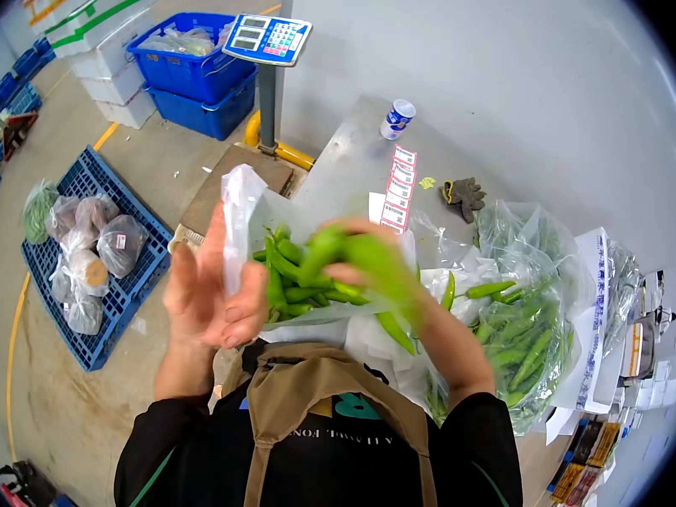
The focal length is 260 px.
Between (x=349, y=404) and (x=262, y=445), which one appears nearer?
(x=262, y=445)

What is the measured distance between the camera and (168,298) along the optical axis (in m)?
0.154

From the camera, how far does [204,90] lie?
993mm

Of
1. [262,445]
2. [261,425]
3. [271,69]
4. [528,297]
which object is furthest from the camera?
[271,69]

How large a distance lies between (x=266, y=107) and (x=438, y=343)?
0.836m

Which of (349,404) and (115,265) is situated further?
(115,265)

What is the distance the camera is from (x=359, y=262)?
27.0 cm

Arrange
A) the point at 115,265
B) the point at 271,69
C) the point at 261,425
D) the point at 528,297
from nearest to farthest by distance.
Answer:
the point at 261,425 < the point at 528,297 < the point at 271,69 < the point at 115,265

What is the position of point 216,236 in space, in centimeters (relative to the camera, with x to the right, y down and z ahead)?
(-9.3, -1.4, 18.5)

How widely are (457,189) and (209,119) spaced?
1343 millimetres

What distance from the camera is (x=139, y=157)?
1.283 meters

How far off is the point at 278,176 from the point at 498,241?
2.730 feet

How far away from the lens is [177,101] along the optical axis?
44.49 inches

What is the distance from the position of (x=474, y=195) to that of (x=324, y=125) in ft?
2.534

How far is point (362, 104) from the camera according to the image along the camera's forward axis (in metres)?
0.735

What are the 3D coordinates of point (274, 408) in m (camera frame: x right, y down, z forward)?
(-0.059, 0.151, 0.215)

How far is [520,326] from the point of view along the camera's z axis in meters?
0.477

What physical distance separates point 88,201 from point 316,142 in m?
1.251

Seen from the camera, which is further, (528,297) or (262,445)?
(528,297)

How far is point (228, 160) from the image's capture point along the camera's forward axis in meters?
0.926

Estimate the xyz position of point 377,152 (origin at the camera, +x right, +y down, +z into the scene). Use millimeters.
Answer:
(119, -292, 710)

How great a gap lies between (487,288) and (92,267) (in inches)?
64.64

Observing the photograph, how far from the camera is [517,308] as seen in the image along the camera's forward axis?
502mm
